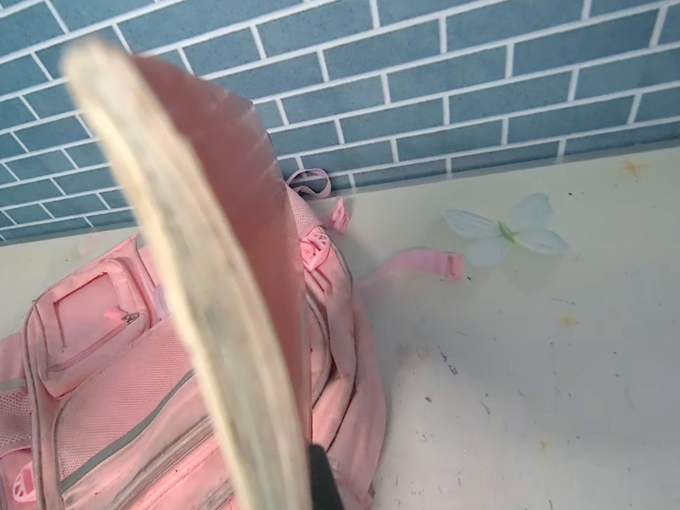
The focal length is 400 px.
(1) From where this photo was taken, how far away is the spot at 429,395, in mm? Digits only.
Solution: 353
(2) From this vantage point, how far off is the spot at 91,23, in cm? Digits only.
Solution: 41.5
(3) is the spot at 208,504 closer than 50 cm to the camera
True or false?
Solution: True.
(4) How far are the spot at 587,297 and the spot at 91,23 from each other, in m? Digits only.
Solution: 0.569
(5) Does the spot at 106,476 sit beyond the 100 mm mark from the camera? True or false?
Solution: True.
